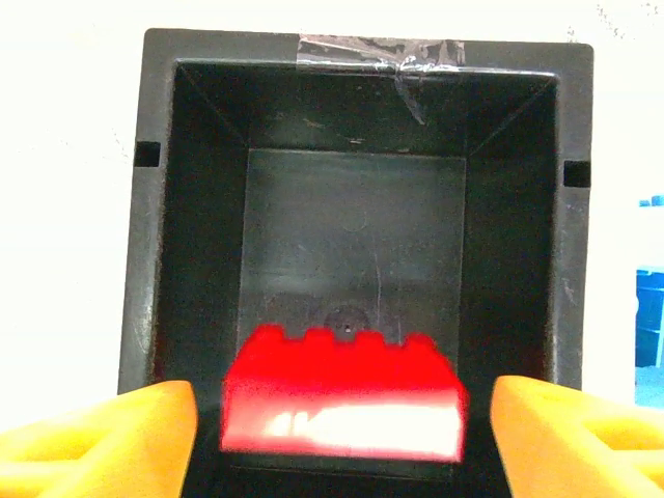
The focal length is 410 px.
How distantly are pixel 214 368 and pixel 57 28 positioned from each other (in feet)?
0.58

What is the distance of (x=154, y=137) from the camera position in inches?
4.18

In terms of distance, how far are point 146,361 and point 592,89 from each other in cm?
13.5

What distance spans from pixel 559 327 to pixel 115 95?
204 mm

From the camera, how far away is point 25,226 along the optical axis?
188 millimetres

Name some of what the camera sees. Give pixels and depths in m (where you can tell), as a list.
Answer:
- black container [155,208]: 0.106 m
- red lego [342,405]

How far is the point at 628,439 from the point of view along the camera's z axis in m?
0.07

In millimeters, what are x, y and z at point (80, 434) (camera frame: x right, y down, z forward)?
(-46, 33, 72)

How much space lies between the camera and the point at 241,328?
0.18 m

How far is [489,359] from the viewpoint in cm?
14.2

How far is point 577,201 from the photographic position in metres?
0.10

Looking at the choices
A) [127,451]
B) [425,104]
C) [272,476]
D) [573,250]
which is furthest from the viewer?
[272,476]

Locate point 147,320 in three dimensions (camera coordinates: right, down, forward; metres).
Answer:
(-0.049, 0.018, 0.104)

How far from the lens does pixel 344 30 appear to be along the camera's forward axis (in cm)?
18.5

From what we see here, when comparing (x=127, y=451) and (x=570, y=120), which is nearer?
(x=127, y=451)

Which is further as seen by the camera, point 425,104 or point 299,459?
point 299,459

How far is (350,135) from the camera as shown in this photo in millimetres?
156

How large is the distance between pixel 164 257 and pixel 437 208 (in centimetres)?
11.6
